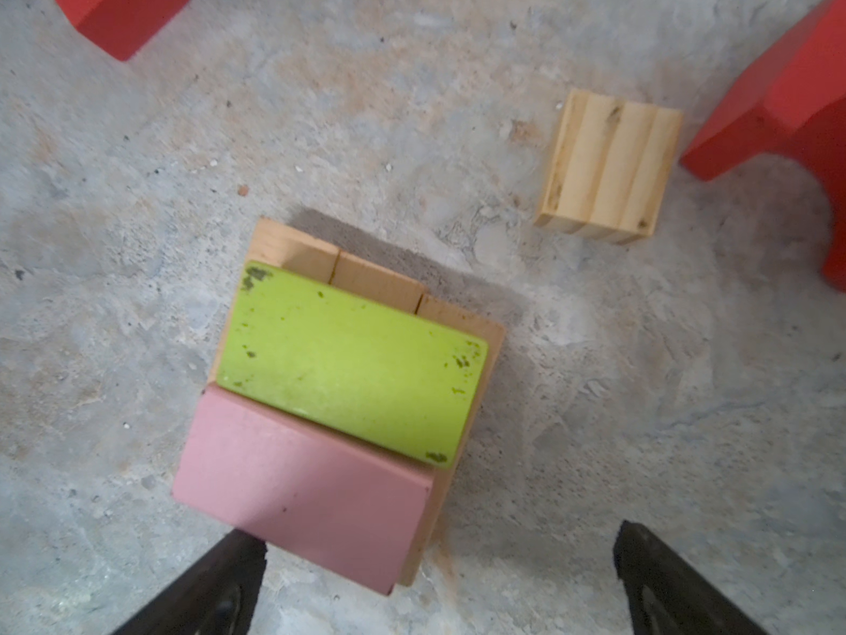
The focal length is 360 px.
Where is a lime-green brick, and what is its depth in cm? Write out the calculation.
Pixel: (343, 361)
Opposite edges: (230, 322), (469, 406)
Span in the image = sqrt((469 - 230)^2 + (406 - 322)^2) = 253 px
True span ≈ 6.0 cm
Distance from the camera = focal length * true span / span in the image = 360 * 6.0 / 253 = 8.5 cm
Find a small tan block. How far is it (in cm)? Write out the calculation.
Pixel: (614, 142)
Opposite edges: (551, 155), (666, 182)
Span in the image = sqrt((666 - 551)^2 + (182 - 155)^2) = 118 px
True span ≈ 3.0 cm
Distance from the camera = focal length * true span / span in the image = 360 * 3.0 / 118 = 9.2 cm
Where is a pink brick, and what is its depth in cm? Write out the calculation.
Pixel: (314, 490)
Opposite edges: (184, 446), (414, 533)
Span in the image = sqrt((414 - 184)^2 + (533 - 446)^2) = 246 px
True span ≈ 6.0 cm
Distance from the camera = focal length * true span / span in the image = 360 * 6.0 / 246 = 8.8 cm
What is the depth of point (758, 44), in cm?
10.1
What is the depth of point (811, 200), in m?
0.103
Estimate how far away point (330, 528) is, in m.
0.088
